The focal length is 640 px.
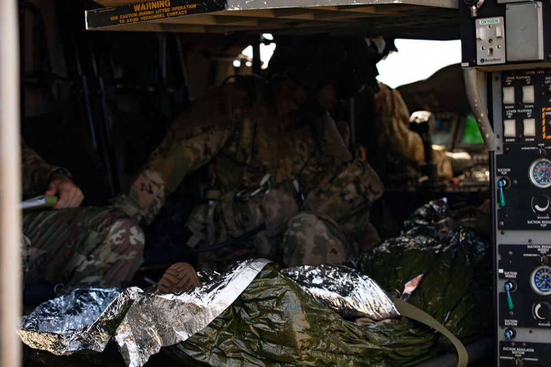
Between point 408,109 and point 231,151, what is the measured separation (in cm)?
340

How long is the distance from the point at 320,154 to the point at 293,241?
2.55 ft

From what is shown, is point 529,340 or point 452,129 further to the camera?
point 452,129

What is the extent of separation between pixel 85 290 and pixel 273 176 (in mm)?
1450

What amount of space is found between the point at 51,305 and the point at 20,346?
17cm

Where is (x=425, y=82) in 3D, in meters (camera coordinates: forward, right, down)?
(6.19, 1.45, -0.98)

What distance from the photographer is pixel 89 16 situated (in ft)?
6.99

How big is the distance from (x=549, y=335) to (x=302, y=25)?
4.58 ft

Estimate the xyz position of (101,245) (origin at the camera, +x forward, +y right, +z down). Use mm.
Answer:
(2609, -715, 253)

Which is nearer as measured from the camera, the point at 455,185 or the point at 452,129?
the point at 455,185

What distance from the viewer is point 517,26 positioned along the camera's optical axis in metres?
1.90

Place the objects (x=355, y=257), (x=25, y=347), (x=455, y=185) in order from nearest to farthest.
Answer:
(x=25, y=347), (x=355, y=257), (x=455, y=185)

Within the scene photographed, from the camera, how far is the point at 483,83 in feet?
6.82

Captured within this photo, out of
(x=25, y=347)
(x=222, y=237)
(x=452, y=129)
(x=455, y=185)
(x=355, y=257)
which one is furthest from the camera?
(x=452, y=129)

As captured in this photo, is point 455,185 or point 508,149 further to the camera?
point 455,185

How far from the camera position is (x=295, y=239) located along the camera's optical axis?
3068 mm

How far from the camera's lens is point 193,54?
4.75 m

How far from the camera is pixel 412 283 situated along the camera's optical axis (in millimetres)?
2428

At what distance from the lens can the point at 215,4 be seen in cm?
183

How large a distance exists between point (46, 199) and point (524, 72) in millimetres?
1956

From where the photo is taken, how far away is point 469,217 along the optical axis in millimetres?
3227

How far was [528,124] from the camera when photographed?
2041 mm

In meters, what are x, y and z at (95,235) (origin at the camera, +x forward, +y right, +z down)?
(2.61, -0.74, 0.21)
